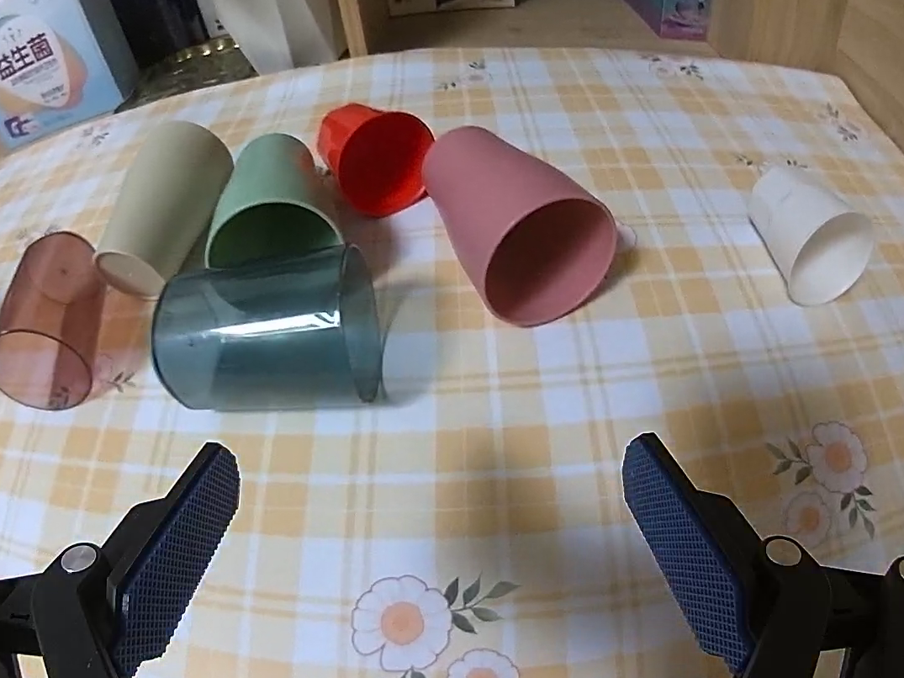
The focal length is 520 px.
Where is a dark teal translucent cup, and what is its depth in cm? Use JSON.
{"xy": [277, 331], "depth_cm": 20.0}
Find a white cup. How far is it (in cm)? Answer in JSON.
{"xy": [820, 256], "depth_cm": 24.3}
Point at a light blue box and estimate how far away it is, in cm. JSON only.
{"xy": [49, 61], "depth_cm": 52.2}
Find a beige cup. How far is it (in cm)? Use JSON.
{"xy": [180, 172], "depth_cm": 29.5}
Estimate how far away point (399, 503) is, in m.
0.210
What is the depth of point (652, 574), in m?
0.176
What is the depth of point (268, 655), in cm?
17.0
